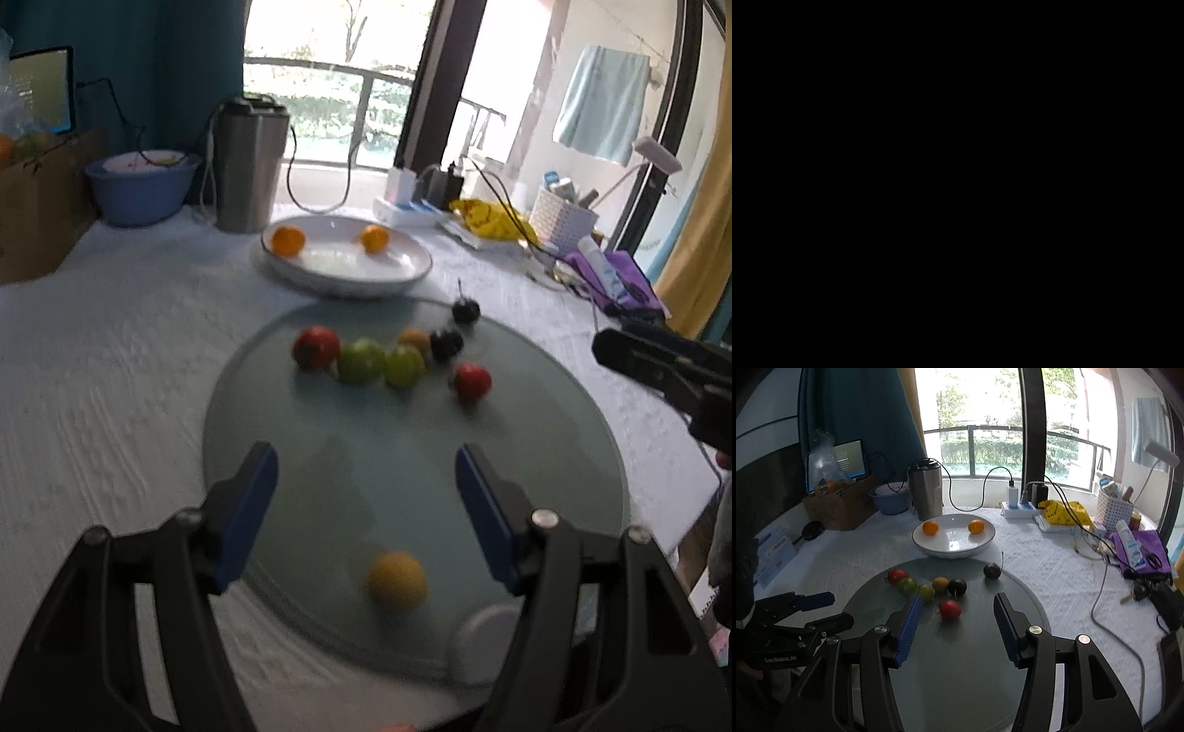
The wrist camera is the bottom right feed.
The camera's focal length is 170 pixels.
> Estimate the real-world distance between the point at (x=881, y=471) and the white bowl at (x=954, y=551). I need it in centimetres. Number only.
52.4
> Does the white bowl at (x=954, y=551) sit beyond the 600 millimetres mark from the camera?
no
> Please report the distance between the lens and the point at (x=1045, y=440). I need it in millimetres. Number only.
408
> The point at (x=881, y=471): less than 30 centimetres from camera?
no
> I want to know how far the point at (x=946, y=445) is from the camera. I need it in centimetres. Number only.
174.6
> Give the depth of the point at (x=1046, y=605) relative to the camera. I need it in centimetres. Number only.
22.6
